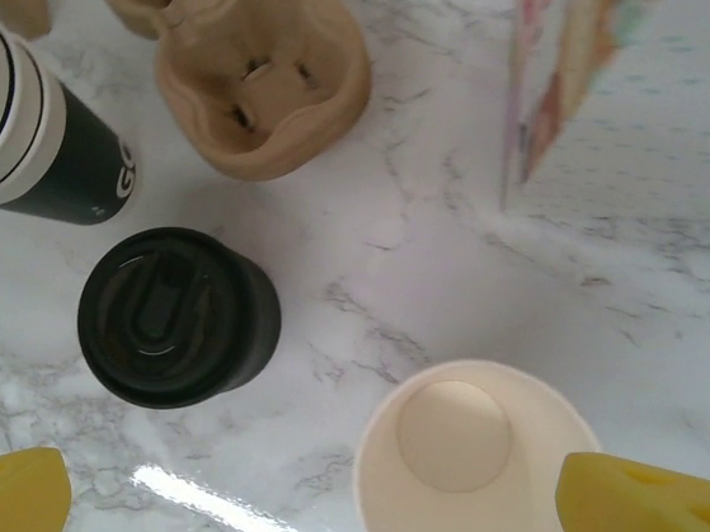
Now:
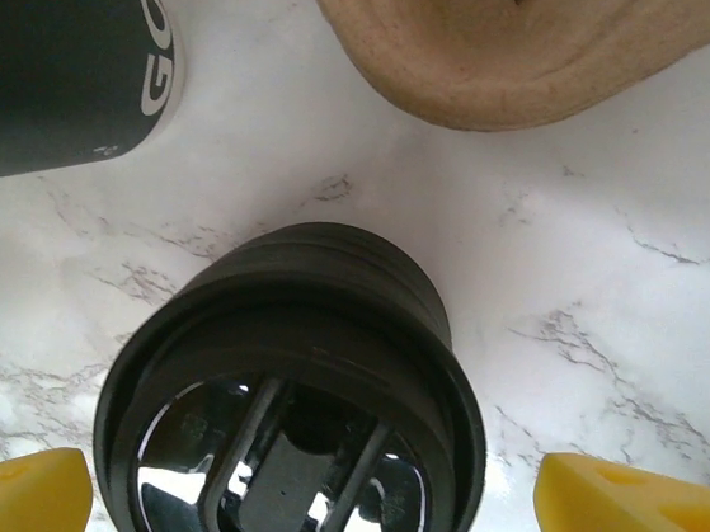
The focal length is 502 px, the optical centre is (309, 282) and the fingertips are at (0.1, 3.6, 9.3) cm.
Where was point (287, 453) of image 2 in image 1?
[159, 287]
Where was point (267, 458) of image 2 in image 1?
[152, 291]
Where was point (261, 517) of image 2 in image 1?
[149, 320]
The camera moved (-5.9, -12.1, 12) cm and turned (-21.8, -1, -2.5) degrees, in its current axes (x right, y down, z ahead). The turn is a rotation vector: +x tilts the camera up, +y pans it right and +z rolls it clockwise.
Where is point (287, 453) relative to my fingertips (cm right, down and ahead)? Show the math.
In image 1: (159, 287)
Lens distortion: small
Corrected for the turn = (159, 287) rotated by (21.8, 1, 2.5) degrees = (162, 80)
Parallax in y = 80 - 453 = -373 px
Pixels from centre = 80 - 282 = -202 px
Depth = (focal length * move down - pixels from centre * move ahead) / parallax = (502 * (-12.1) - (-202) * 12) / (-373) = (-6074.2 - (-2424)) / (-373) = -3650.2 / (-373) = 9.8 cm
Right of the camera = (x - centre x) * depth / focal length = (287 - 309) * 9.8 / 502 = -0.4 cm
Down from the camera = (y - centre y) * depth / focal length = (453 - 282) * 9.8 / 502 = 3.3 cm
From the fingertips = (right, down, depth) - fingertips = (-0.4, 3.3, 9.8) - (0.1, 3.6, 9.3) = (-0.5, -0.3, 0.5) cm
Between the fingers? maybe
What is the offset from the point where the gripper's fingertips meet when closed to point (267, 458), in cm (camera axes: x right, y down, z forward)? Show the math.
In image 1: (152, 291)
Lens distortion: small
Corrected for the turn = (152, 291) rotated by (21.8, 1, 2.5) degrees = (155, 85)
Parallax in y = 85 - 458 = -373 px
Pixels from centre = 85 - 282 = -197 px
Depth = (focal length * move down - pixels from centre * move ahead) / parallax = (502 * (-12.1) - (-197) * 12) / (-373) = (-6074.2 - (-2364)) / (-373) = -3710.2 / (-373) = 9.9 cm
Right of the camera = (x - centre x) * depth / focal length = (267 - 309) * 9.9 / 502 = -0.8 cm
Down from the camera = (y - centre y) * depth / focal length = (458 - 282) * 9.9 / 502 = 3.5 cm
From the fingertips = (right, down, depth) - fingertips = (-0.8, 3.5, 9.9) - (0.1, 3.6, 9.3) = (-0.9, -0.1, 0.6) cm
Between the fingers? maybe
